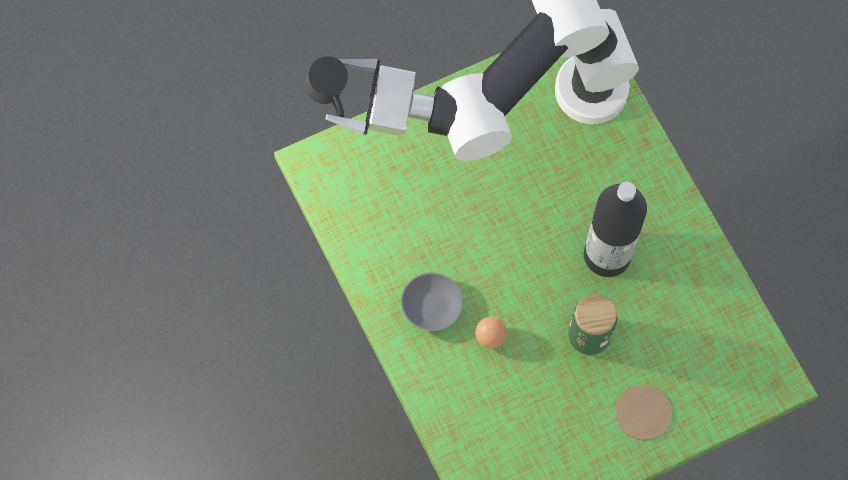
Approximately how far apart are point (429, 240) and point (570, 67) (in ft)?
1.41

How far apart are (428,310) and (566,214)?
319 mm

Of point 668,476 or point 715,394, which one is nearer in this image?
point 715,394

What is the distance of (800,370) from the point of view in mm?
4126

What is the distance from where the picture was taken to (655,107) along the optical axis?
210.19 inches

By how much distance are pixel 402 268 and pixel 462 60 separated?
1.29 metres

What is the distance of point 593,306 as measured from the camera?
13.224 feet

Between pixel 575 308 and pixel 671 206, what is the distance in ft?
1.06

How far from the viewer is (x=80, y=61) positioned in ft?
17.50

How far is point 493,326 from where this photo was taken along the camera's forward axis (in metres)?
4.08

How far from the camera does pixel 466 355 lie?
4116 mm

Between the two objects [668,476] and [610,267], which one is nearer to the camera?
[610,267]

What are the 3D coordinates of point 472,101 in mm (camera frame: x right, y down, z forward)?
(82, -235, 3887)

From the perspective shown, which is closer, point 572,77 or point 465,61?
point 572,77

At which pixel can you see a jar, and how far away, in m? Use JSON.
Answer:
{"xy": [592, 324], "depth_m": 4.018}

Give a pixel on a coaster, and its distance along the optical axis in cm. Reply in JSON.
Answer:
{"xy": [643, 412], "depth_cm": 408.4}

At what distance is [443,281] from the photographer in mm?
4146

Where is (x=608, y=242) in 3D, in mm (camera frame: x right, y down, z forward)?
(324, 4, 4025)

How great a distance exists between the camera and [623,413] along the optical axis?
160.71 inches
